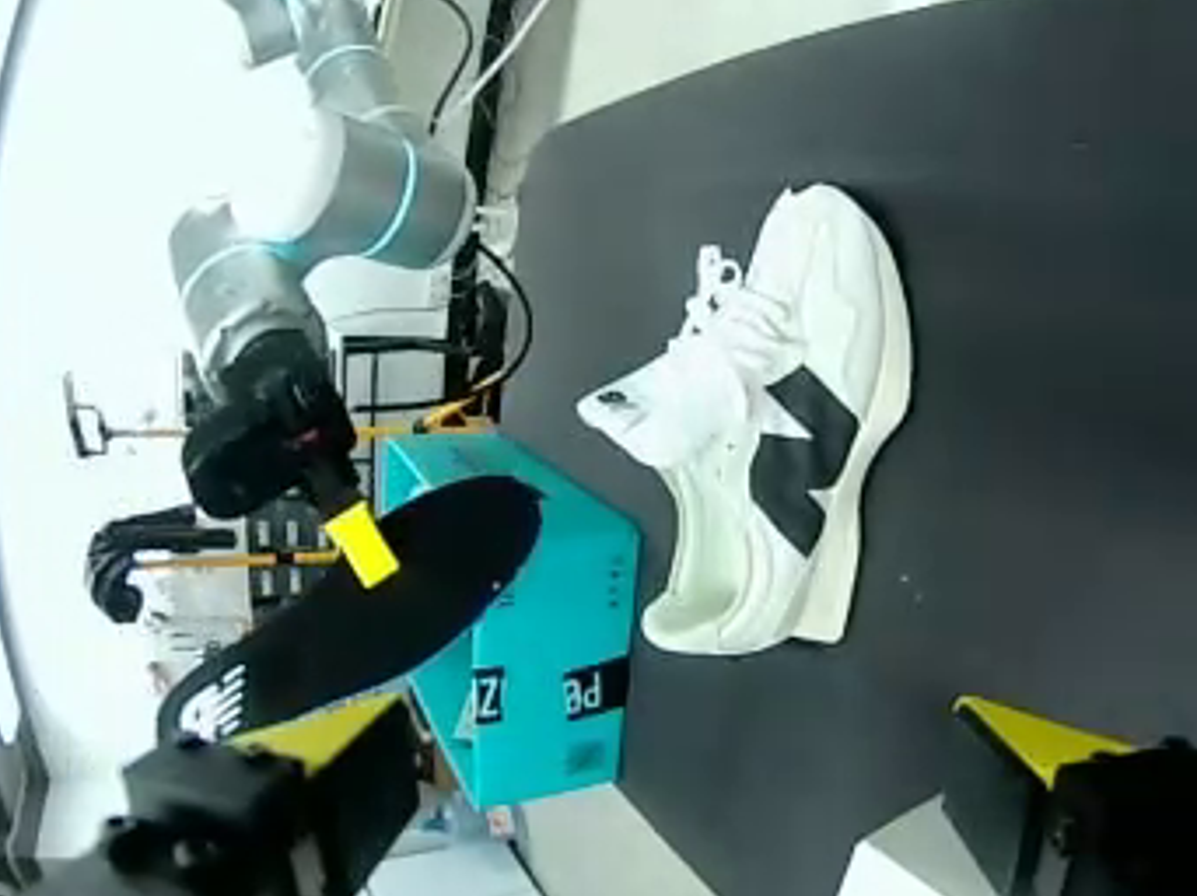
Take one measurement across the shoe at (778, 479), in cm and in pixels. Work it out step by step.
Physical span: about 25.2 cm
Endpoints: (712, 251), (825, 641)
Span in the image = sqrt((825 - 712)^2 + (641 - 251)^2) = 406 px
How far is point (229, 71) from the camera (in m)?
2.494
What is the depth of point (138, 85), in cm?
227.7
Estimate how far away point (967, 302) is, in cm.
37.4
